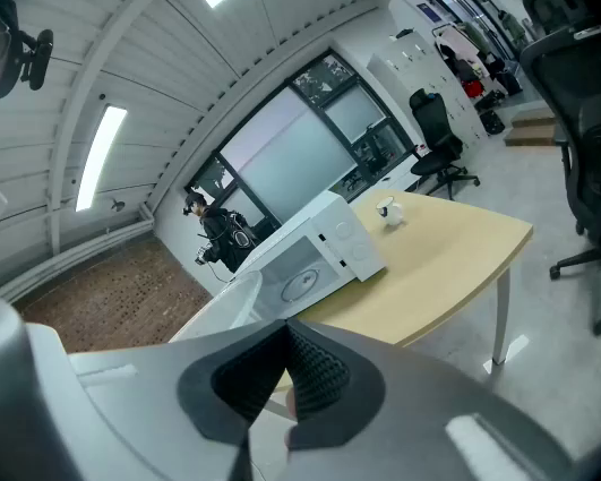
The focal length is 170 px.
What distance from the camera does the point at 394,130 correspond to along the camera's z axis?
2.18 meters

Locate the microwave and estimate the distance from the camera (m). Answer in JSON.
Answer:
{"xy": [311, 254], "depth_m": 0.766}

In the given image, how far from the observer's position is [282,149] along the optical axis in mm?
2438

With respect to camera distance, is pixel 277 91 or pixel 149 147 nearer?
pixel 149 147

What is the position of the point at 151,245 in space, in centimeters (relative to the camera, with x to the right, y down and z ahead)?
(-278.5, 8.6, 254.9)

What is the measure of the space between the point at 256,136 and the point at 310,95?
3.406 feet

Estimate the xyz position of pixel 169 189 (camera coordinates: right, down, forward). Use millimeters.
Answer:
(-2293, -903, 2463)

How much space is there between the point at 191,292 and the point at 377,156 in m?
3.95

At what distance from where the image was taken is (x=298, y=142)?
2.39 meters

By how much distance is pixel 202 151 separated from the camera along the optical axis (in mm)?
2247

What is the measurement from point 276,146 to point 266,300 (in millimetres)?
2472

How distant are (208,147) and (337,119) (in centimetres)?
204.4

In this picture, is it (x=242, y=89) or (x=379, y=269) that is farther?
(x=242, y=89)

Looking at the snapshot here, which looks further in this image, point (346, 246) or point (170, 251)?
point (170, 251)

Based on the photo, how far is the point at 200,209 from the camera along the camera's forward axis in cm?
147.6

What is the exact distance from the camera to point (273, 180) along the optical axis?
2.60 m

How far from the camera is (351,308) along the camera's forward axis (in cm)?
45.1

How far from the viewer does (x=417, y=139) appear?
2099 mm
